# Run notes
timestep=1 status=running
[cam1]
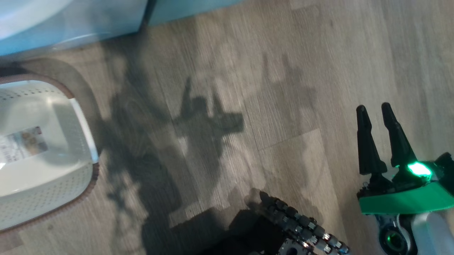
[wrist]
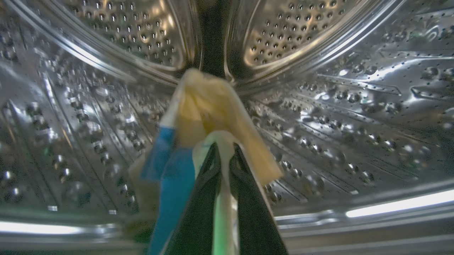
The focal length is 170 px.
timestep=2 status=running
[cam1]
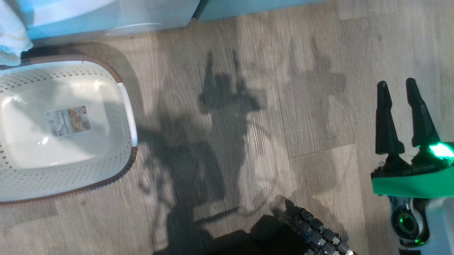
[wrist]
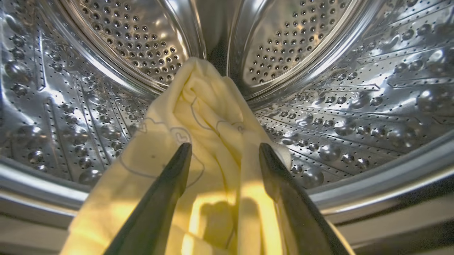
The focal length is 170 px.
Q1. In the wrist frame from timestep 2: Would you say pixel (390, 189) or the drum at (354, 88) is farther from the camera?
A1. The drum at (354, 88)

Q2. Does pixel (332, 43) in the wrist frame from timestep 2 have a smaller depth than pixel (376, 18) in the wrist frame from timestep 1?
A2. No

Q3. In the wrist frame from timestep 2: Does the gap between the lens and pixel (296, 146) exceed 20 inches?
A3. No

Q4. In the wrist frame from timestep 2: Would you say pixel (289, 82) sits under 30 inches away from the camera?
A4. Yes

